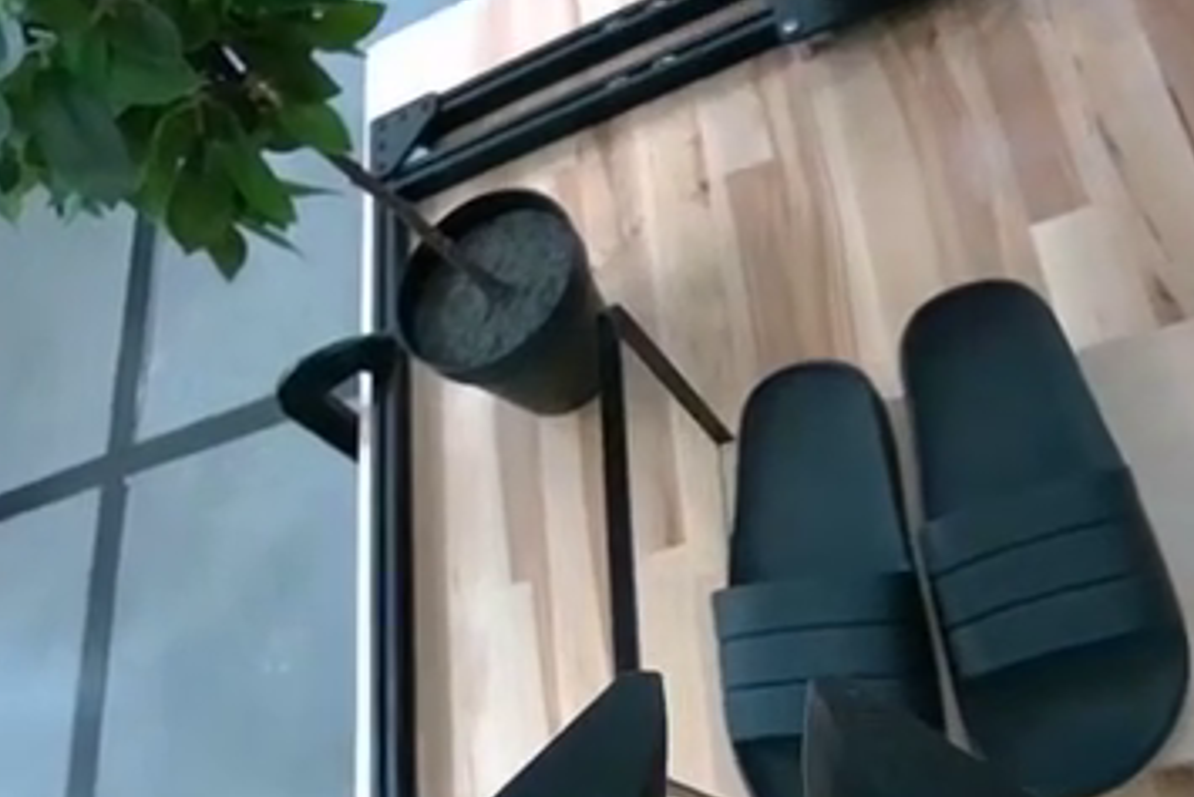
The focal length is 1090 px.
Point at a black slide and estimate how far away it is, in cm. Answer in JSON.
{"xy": [1061, 620], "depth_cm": 43.6}
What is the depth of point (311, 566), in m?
1.956
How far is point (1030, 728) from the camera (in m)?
0.448
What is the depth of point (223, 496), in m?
2.124
